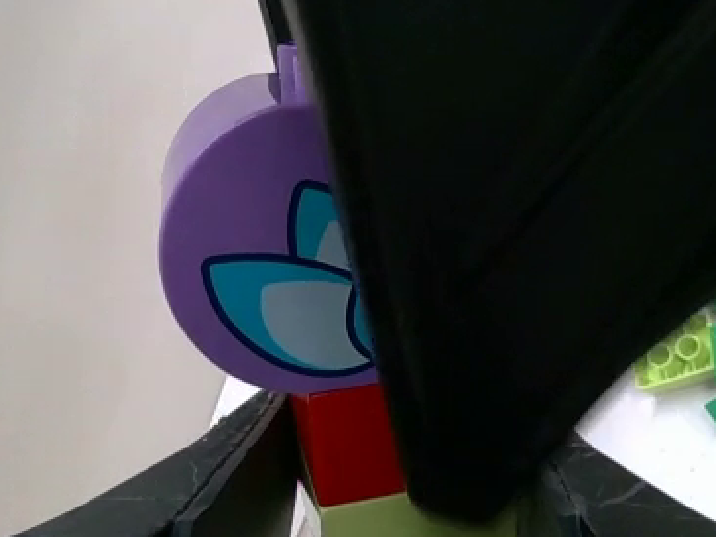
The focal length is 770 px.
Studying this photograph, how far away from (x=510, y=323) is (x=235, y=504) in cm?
4.4

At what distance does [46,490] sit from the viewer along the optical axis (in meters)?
0.59

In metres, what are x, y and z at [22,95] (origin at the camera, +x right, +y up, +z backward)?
(-0.220, 0.113, -0.536)

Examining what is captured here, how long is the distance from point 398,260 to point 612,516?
3.6 cm

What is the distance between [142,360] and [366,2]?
596mm

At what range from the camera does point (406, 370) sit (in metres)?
0.09

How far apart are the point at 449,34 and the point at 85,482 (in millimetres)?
618

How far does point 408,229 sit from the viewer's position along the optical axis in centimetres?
8.1

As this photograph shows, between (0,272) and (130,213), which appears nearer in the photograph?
(0,272)

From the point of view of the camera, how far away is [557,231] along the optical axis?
3.21 inches

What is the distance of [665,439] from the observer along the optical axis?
40.6 cm

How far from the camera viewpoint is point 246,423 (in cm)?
12.1

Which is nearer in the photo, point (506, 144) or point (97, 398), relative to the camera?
point (506, 144)

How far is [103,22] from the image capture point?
0.56 m

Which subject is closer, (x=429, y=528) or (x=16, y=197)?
(x=429, y=528)

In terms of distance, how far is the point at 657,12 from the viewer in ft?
0.24

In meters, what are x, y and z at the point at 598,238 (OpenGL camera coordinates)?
(0.026, 0.003, -0.082)
